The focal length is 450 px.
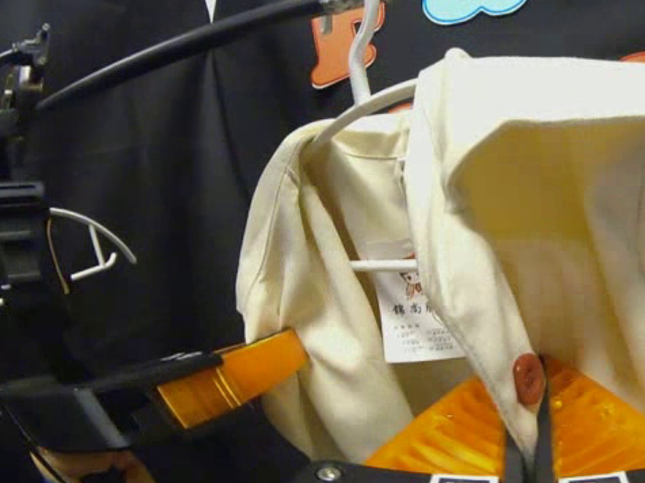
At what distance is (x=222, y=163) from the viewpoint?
120.1 cm

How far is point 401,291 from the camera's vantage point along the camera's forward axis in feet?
0.939

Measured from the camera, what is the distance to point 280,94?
109.0cm

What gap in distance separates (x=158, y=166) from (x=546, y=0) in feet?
3.468

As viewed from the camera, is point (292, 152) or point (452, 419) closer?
point (452, 419)

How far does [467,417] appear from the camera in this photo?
11.2 centimetres

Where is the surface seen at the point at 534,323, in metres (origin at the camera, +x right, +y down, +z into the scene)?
(0.076, 0.038, 0.148)

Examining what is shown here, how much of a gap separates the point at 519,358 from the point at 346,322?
0.564 feet

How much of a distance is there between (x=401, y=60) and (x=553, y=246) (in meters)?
0.842

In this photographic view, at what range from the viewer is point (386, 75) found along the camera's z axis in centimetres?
88.5

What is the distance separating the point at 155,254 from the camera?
1209mm

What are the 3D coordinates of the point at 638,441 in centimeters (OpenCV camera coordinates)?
(6.8, 6.3, 7.8)

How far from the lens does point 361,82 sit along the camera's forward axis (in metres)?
0.241

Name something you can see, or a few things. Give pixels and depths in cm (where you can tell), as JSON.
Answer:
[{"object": "hanger", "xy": [356, 72]}, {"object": "small reddish-brown button", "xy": [528, 377], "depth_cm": 11.4}, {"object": "shirt", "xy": [628, 235], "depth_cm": 12.1}]

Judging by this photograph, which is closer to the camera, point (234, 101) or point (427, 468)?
point (427, 468)

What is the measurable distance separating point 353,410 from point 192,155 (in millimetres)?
1073

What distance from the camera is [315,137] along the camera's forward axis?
0.282 meters

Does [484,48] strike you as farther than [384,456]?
Yes
